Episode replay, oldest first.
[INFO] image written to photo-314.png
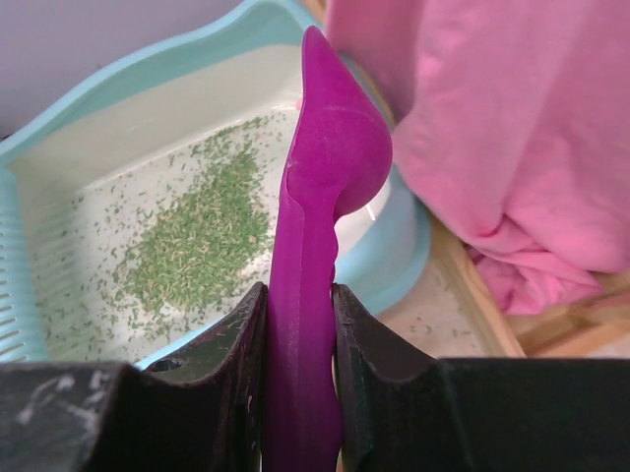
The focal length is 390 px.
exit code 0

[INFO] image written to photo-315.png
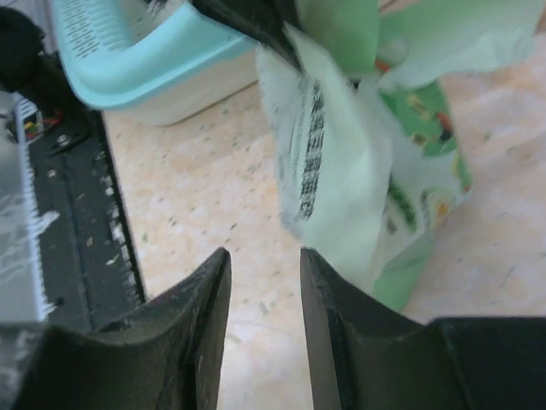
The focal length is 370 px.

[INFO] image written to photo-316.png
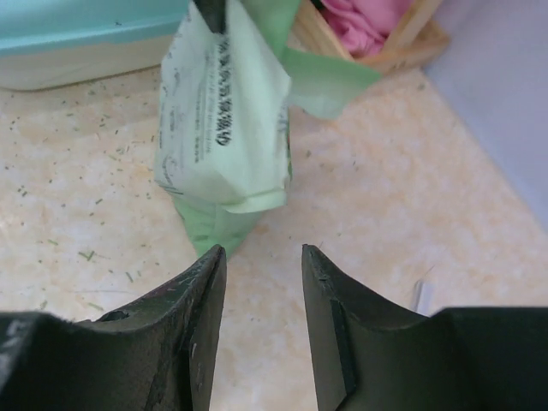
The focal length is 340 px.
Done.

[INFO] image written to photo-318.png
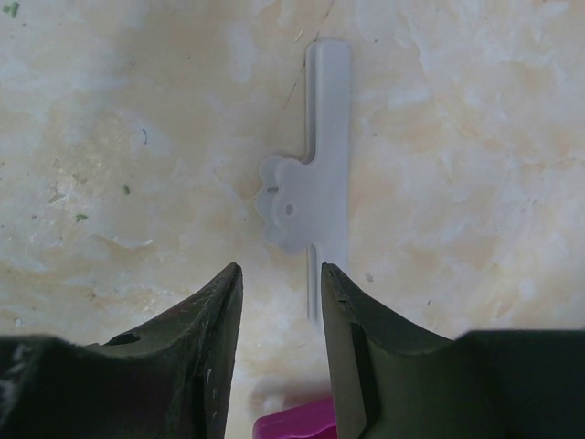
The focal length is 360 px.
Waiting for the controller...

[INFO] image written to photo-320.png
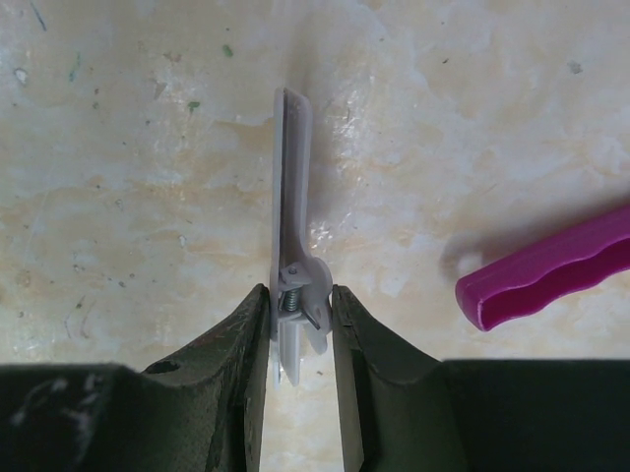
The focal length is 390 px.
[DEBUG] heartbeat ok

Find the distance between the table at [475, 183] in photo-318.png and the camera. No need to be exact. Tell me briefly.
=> I'd say 207 mm.
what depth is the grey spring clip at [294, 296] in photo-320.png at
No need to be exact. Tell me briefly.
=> Somewhere near 142 mm.
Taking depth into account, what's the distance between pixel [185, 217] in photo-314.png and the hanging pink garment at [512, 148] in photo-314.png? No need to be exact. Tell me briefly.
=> ~363 mm
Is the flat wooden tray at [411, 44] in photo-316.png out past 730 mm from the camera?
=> no
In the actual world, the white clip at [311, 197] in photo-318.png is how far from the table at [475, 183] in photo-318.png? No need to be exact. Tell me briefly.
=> About 103 mm, straight-line.
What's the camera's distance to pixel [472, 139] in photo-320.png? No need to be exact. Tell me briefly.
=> Roughly 163 mm from the viewpoint.
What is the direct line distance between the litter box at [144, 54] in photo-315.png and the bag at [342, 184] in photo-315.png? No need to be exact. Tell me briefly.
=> Straight line: 289 mm.
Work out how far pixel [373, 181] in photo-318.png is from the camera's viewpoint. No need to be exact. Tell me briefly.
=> Approximately 192 mm.
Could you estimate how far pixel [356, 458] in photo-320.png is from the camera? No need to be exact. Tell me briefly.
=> Pixel [356, 458] in photo-320.png sits about 77 mm away.
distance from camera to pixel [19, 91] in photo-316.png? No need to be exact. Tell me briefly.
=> Somewhere near 404 mm.
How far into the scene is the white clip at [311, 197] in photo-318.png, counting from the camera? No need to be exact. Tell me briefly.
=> Somewhere near 175 mm.
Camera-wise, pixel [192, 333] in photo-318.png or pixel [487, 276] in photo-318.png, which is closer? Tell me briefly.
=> Pixel [192, 333] in photo-318.png sits closer.
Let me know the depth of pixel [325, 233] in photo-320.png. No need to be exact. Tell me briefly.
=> Its depth is about 180 mm.
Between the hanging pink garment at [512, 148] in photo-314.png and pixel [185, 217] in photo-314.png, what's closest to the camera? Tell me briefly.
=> It's the hanging pink garment at [512, 148] in photo-314.png.
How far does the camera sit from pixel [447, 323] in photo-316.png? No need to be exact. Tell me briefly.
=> Pixel [447, 323] in photo-316.png sits about 37 mm away.
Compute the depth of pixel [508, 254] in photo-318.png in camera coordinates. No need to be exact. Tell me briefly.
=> Estimated at 225 mm.
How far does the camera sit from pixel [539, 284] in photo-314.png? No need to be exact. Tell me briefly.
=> Maybe 373 mm.
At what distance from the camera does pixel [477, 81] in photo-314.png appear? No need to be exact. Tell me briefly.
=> Around 198 mm.
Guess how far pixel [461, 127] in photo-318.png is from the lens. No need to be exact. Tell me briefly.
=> It's 196 mm away.
